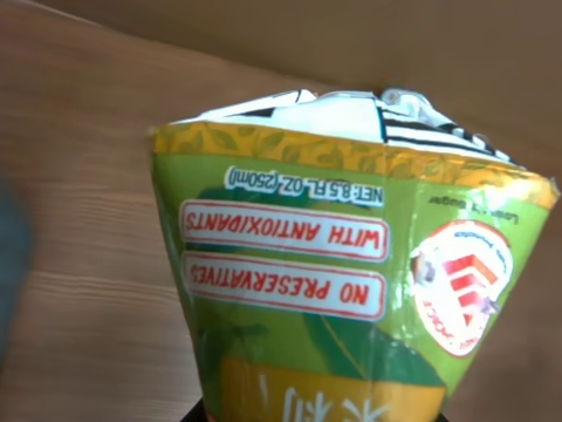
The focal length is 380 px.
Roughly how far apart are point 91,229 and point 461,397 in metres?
0.582

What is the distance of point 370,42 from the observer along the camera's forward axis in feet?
1.907

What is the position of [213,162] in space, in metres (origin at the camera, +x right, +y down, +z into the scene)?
(-0.011, -0.008, 0.061)

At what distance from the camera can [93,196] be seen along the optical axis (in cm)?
52.3

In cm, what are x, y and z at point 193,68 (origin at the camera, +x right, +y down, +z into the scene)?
(-14.0, -22.9, 62.2)

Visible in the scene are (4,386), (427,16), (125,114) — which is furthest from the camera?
(125,114)

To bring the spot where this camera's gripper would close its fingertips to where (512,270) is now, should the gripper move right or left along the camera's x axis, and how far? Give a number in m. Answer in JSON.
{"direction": "right", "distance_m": 0.033}

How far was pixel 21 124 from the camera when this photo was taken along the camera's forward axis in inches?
20.89

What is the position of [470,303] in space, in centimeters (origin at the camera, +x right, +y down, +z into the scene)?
(3.1, 1.5, 5.9)

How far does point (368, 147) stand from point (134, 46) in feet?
2.131

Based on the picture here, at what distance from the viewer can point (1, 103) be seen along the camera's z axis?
533 mm

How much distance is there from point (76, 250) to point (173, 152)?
0.500 m

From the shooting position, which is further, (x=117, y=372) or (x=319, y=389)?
(x=117, y=372)

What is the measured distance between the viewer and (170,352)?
48.5 centimetres

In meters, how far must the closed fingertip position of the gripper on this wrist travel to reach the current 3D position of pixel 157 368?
0.442

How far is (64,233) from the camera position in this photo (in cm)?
50.0

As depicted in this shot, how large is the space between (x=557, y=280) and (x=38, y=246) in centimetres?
83.8

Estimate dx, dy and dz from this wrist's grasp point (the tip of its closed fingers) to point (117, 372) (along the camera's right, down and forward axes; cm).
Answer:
(-20.0, 15.9, 37.0)

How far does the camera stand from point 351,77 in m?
0.661

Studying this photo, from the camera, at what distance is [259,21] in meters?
0.579

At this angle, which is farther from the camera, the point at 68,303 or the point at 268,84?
the point at 268,84

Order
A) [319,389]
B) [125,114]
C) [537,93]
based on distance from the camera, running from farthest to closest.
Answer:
[537,93] → [125,114] → [319,389]

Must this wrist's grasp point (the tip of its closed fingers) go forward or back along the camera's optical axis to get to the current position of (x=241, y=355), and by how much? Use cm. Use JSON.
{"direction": "back", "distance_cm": 3.6}

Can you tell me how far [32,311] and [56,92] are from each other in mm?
302

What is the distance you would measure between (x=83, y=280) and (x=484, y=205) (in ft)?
1.704

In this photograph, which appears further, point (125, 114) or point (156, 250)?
point (125, 114)

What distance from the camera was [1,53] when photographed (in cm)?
55.5
